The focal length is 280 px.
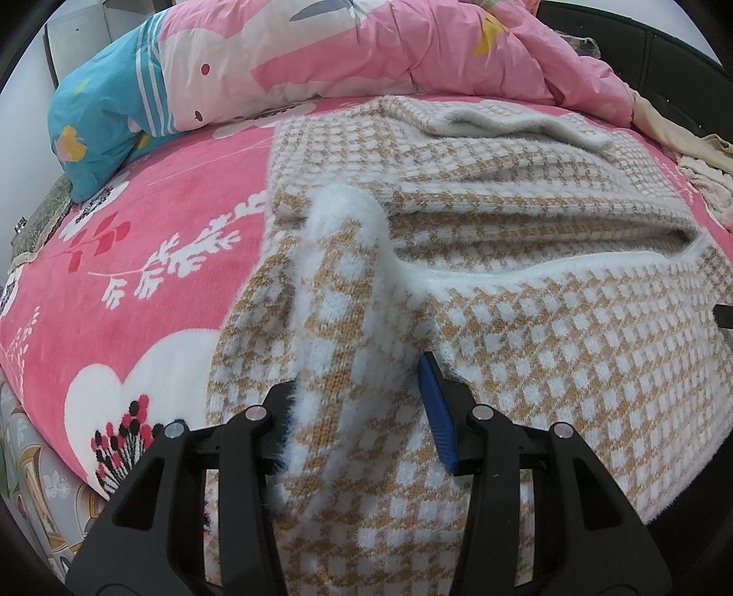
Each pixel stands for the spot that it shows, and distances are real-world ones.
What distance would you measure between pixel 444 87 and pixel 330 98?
19.2 centimetres

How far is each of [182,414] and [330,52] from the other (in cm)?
45.8

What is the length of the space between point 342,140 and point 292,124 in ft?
0.27

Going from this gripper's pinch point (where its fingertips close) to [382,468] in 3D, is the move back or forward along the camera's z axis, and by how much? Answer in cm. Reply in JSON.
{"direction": "back", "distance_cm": 4.0}

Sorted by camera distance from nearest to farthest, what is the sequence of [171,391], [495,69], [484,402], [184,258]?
1. [484,402]
2. [171,391]
3. [184,258]
4. [495,69]

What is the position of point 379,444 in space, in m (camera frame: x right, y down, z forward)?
(0.004, 0.058, 0.096)

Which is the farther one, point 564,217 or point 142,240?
point 142,240

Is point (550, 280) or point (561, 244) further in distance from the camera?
point (561, 244)

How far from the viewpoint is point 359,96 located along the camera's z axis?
0.39 m

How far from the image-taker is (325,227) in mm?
87

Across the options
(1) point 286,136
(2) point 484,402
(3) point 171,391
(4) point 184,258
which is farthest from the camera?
(1) point 286,136

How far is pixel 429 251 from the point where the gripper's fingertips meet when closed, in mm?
68

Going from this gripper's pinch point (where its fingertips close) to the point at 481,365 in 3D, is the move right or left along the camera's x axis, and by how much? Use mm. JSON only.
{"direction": "right", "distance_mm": 45}

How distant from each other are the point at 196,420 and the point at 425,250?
6.01 inches

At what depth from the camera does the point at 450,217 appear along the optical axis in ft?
0.47

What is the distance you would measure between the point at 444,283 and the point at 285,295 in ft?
0.25

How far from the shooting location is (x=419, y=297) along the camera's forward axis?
0.377ft

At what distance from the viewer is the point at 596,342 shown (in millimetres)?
92

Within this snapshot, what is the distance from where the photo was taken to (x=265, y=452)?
0.06 m

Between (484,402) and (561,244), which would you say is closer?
(484,402)

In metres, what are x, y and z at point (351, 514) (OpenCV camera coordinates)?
(-0.006, 0.083, 0.081)

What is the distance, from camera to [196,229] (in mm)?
204

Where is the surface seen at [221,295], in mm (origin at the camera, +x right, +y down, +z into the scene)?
(-91, 2, 159)

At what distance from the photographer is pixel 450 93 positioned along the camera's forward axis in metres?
0.38

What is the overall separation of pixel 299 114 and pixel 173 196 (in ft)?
0.77

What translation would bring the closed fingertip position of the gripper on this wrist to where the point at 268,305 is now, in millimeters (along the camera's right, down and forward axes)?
(-48, -29, 0)

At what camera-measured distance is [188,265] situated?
0.18 metres
